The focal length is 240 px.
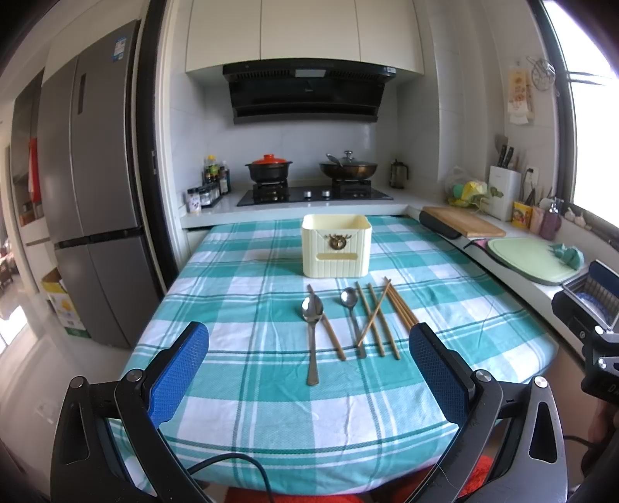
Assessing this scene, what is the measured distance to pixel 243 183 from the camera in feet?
4.773

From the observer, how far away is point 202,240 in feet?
3.276

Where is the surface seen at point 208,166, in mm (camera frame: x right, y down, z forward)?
(-576, -524, 1239)

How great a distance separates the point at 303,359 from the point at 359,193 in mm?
1018

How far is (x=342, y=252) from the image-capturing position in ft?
1.797

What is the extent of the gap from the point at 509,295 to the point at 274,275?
0.623 metres

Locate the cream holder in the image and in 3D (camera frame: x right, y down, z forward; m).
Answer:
(336, 248), at (0.064, -0.018, 0.541)

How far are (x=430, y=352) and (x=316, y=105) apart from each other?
4.712 ft

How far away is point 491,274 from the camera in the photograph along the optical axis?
542 millimetres

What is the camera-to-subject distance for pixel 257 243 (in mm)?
789

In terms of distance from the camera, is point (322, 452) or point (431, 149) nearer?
point (322, 452)

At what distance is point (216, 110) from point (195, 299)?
129.3 centimetres

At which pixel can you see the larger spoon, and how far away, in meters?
(312, 325), 0.426 meters

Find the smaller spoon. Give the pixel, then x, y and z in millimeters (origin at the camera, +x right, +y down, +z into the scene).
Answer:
(350, 303), at (87, 97, 473)

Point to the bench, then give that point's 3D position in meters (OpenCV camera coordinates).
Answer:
(240,406), at (-0.091, 0.204, 0.268)

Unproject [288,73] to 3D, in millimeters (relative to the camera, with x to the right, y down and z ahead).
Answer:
(-97, -944, 971)

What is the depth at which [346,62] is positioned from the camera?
2.934ft

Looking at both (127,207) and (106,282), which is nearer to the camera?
(127,207)

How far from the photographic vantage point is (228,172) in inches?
53.56

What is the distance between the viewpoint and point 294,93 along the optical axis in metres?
1.114

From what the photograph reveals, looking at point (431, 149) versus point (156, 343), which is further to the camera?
point (431, 149)
